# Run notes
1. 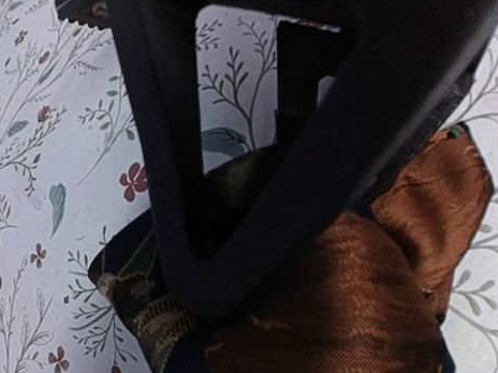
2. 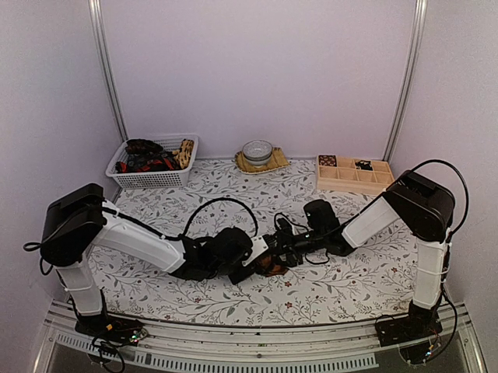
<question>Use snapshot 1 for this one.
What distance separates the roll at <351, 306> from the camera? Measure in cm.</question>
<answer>6.1 cm</answer>
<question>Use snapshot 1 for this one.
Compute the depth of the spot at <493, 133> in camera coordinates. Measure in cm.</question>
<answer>11.4 cm</answer>
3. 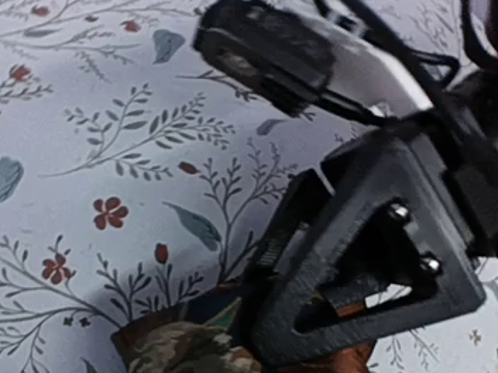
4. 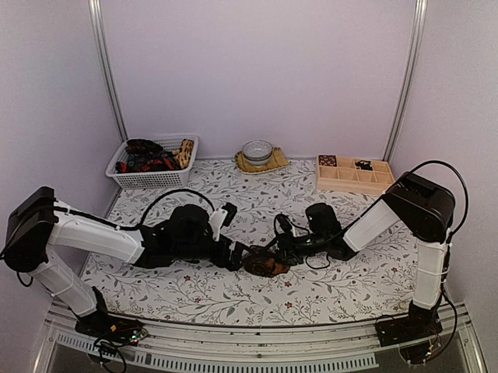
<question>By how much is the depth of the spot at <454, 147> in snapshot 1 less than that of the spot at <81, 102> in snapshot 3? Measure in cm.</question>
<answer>13.0 cm</answer>
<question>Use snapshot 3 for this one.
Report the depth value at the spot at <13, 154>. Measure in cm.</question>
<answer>20.2 cm</answer>
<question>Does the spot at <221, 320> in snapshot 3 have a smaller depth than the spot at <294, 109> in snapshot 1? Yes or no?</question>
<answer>no</answer>
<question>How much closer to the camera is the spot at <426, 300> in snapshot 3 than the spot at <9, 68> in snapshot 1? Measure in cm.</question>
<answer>8.3 cm</answer>
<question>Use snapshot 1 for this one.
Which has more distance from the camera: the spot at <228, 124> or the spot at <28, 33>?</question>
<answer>the spot at <28, 33></answer>
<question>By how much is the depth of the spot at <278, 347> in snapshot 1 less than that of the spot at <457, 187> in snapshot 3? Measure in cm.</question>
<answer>8.5 cm</answer>
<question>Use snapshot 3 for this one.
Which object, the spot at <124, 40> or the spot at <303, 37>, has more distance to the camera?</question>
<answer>the spot at <124, 40></answer>
